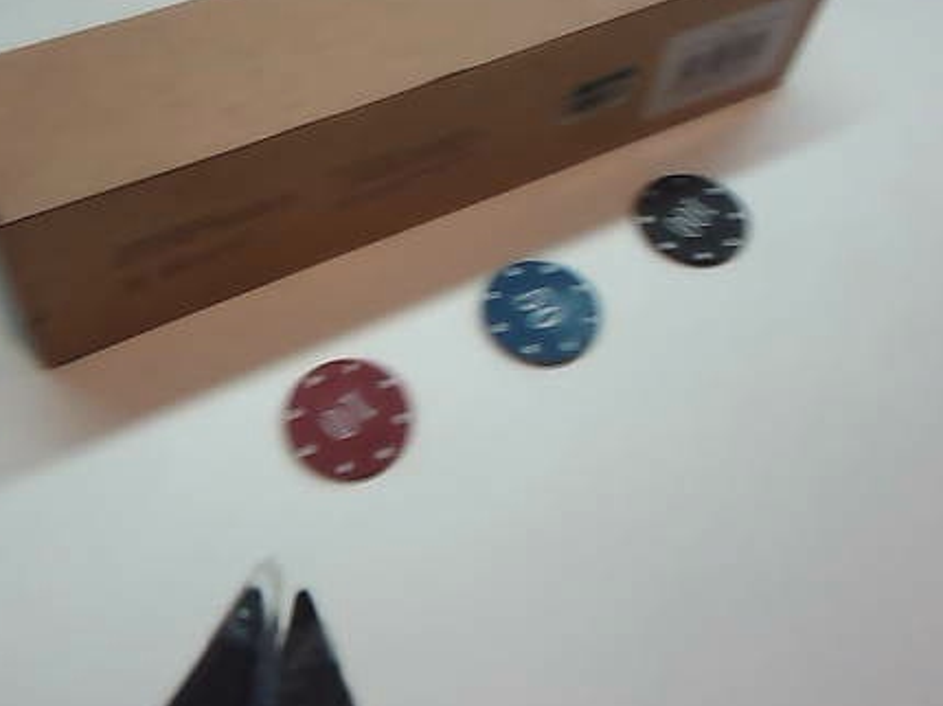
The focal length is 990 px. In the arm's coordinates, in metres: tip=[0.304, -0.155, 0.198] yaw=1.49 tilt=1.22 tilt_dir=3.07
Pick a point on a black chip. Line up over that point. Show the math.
Black chip: at (691, 218)
Where the gripper would land: below the image
Gap right in the image ≈ 0.116 m
Gap up in the image ≈ 0.202 m
Image right, in the arm's axes = (cos(yaw), sin(yaw)) = (cos(1.49), sin(1.49)) = (0.081, 0.997)
Image up, in the arm's axes = (-sin(yaw), cos(yaw)) = (-0.997, 0.081)
Move = gap right × image right + gap up × image up = 0.116 × (0.081, 0.997) + 0.202 × (-0.997, 0.081) = (-0.192, 0.132) m
Target = tip + move = (0.304, -0.155) + (-0.192, 0.132) = (0.112, -0.023) m
Length of the move = √((-0.192)² + 0.132²) = 0.233 m
Lined up to begin with (within 0.02 m)? 0.233 ≥ 0.02, so no
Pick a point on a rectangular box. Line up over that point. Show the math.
Rectangular box: at (373, 77)
Where the gripper would land: below the image
Gap right in the image ≈ 0.006 m
Gap up in the image ≈ 0.192 m
Image right, in the arm's axes = (cos(yaw), sin(yaw)) = (cos(1.49), sin(1.49)) = (0.081, 0.997)
Image up, in the arm's axes = (-sin(yaw), cos(yaw)) = (-0.997, 0.081)
Move = gap right × image right + gap up × image up = 0.006 × (0.081, 0.997) + 0.192 × (-0.997, 0.081) = (-0.191, 0.022) m
Target = tip + move = (0.304, -0.155) + (-0.191, 0.022) = (0.113, -0.133) m
Length of the move = √((-0.191)² + 0.022²) = 0.192 m
Lined up to begin with (within 0.02 m)? 0.192 ≥ 0.02, so no
